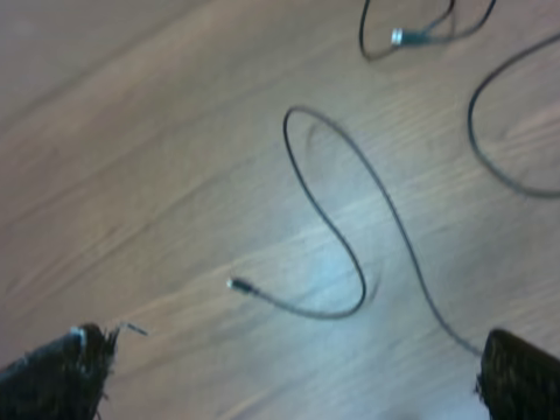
the surface at column 546, row 67 → the surface at column 532, row 328 length ... 30.4 cm.
camera range to the surface at column 167, row 43 ... 58.2 cm.
the surface at column 63, row 351 z distance from camera ... 7.9 cm.
camera-nearest of the surface at column 84, row 296 and the surface at column 546, row 67 ... The surface at column 546, row 67.
deeper object, the surface at column 532, row 328 vs the surface at column 155, row 208 ... The surface at column 155, row 208.
camera range to the surface at column 173, row 377 ... 50.3 cm.
